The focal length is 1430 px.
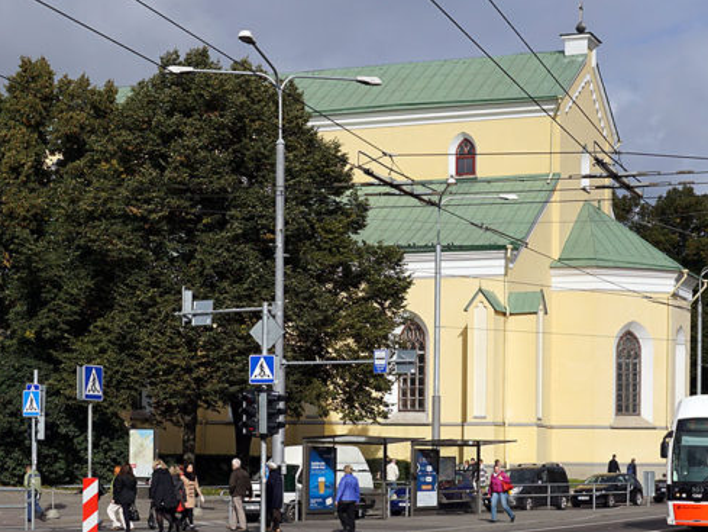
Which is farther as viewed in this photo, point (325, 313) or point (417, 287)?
point (417, 287)

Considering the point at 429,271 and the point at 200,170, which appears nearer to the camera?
the point at 200,170

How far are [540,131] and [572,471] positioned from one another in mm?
14555

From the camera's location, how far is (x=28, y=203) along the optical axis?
157 feet

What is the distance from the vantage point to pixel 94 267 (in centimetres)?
4604

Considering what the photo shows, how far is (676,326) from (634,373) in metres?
3.15

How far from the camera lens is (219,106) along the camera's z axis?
4364 centimetres

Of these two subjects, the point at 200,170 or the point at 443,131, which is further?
the point at 443,131

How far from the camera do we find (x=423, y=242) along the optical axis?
5748 cm

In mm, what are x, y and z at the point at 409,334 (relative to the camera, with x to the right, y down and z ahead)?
(2199, 2701, 56935)

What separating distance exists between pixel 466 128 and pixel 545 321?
10.2 meters

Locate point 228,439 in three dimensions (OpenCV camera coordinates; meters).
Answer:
(-5.05, 7.01, 58.72)

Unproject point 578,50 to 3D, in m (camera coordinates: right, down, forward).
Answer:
(10.06, -9.69, 63.28)

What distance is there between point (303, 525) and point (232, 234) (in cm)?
1172

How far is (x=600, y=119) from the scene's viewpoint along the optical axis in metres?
64.4

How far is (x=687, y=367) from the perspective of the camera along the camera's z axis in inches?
2295

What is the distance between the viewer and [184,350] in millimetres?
41768

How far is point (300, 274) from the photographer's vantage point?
139ft

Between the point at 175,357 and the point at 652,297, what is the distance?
77.0ft

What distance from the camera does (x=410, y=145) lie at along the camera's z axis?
63485 mm

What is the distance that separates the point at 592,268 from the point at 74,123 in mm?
21537
